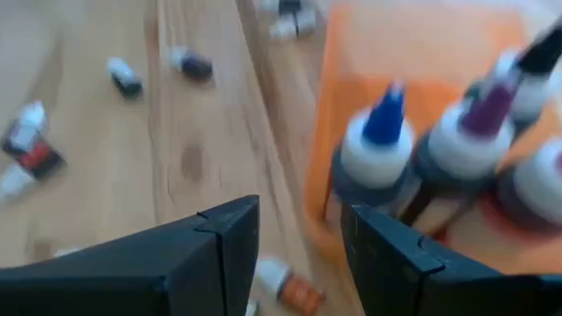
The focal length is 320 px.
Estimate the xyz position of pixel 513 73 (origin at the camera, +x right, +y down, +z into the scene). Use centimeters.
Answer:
(9.6, -3.5, 13.0)

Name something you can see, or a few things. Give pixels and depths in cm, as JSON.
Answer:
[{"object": "box", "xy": [415, 57], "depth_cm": 25.3}]

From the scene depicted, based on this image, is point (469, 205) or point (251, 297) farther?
point (251, 297)

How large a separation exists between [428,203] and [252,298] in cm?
11.0

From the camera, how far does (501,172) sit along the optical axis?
0.131m

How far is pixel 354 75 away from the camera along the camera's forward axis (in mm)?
274

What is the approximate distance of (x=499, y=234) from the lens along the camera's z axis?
5.39 inches

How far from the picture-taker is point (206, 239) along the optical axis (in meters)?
0.061

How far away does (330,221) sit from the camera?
0.598ft

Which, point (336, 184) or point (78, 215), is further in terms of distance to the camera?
point (78, 215)

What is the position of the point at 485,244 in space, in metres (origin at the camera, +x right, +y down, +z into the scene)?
(0.096, 0.040, 0.149)

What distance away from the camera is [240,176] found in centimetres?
22.7

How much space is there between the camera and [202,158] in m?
0.236

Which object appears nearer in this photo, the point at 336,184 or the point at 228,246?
the point at 228,246

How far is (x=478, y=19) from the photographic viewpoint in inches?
8.44

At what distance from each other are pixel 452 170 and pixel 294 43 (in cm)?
22.0

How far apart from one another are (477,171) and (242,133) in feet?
0.544

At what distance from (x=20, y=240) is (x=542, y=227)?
287 millimetres
